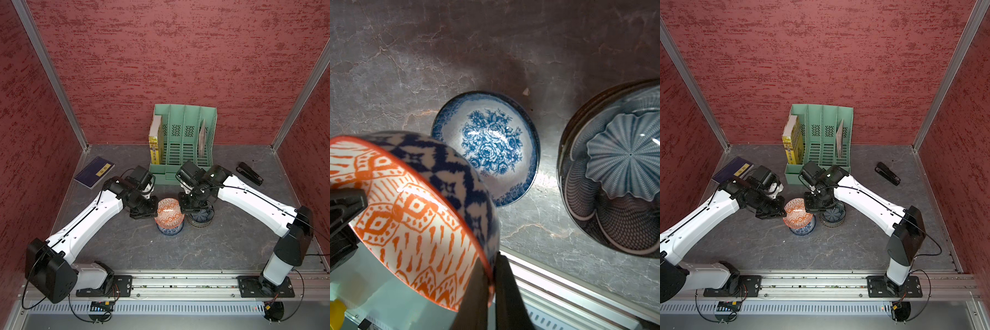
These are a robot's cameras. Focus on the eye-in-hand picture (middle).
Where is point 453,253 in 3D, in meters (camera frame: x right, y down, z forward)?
(-0.032, 0.063, 0.143)

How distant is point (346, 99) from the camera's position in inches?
12.44

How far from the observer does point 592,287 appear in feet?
0.97

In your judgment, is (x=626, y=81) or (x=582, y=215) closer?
(x=582, y=215)

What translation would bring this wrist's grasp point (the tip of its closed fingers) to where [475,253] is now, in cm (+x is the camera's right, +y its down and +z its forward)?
(-1.2, 0.9, 3.4)

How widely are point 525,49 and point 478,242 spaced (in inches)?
8.19

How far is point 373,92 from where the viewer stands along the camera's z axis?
0.29 meters

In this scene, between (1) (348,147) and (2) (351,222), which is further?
(2) (351,222)

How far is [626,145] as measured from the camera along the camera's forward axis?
15.8cm

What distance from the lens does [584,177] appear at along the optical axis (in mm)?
165

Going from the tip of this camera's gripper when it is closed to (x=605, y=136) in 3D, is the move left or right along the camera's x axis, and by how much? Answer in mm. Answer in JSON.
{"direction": "right", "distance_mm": 93}

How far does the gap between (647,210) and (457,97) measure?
0.19 metres

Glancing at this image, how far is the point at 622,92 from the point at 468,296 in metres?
0.13

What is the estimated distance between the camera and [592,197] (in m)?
0.17

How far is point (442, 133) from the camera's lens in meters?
0.21

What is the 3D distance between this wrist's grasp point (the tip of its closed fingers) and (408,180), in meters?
0.08

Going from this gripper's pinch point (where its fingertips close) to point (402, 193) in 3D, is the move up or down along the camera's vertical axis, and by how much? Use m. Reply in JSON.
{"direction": "up", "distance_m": 0.029}

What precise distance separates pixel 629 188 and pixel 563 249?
0.16 meters

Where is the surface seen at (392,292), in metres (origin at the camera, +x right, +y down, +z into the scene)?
(-0.279, 0.320, 0.496)

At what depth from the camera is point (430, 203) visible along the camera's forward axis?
147mm

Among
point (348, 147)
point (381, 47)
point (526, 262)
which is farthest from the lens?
point (526, 262)

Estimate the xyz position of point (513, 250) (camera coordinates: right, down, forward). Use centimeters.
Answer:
(3.0, 13.6, 31.9)

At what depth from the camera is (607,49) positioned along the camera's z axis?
18.9 cm

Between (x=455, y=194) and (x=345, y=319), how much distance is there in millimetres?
919

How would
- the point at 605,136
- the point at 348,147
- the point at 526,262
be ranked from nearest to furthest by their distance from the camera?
the point at 348,147, the point at 605,136, the point at 526,262

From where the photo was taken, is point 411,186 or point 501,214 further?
point 501,214

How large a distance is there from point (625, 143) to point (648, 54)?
9.5 centimetres
